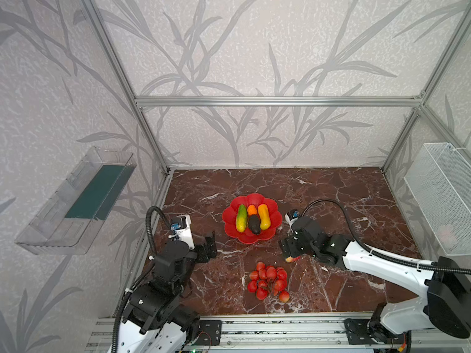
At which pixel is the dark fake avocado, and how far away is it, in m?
(254, 221), 0.978 m
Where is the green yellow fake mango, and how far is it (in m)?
(241, 216), 0.997 m
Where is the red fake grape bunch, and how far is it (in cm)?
(266, 280), 83.8 cm
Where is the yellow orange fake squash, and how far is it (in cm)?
(265, 223), 98.0 cm
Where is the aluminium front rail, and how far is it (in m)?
(238, 330), 0.766 m
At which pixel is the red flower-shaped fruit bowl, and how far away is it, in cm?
(229, 216), 101.4 cm
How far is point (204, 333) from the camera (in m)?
0.74
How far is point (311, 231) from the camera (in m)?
0.63
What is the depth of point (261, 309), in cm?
80.5
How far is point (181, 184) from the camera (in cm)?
117.1
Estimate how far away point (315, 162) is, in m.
1.26
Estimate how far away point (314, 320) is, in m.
0.79
